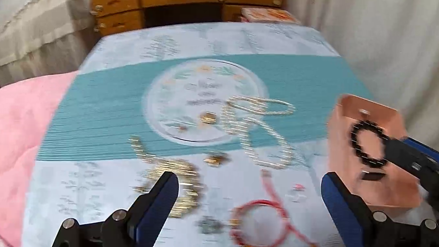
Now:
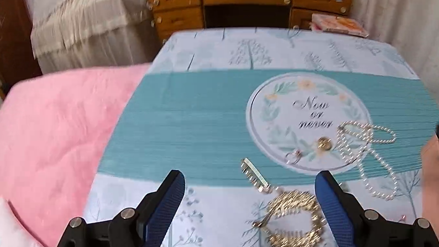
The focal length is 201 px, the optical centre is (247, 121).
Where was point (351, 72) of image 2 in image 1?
[255, 54]
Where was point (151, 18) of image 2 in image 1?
[94, 23]
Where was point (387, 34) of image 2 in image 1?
[318, 20]
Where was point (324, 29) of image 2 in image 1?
[252, 20]
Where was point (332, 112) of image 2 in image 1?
[223, 90]
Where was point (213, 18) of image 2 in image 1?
[152, 19]
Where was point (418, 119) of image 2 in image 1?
[328, 92]
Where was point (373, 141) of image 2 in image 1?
[265, 113]
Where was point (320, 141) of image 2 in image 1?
[204, 116]
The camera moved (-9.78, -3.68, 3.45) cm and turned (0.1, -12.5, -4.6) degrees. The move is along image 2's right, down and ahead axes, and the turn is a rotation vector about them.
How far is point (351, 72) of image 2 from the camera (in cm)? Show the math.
In image 1: (255, 54)
Lens distortion: too large to triangulate
Depth by eye ≈ 37.0 cm
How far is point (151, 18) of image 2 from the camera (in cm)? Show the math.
In image 1: (94, 23)
Lens distortion: too large to triangulate
Depth by eye ≈ 108.5 cm
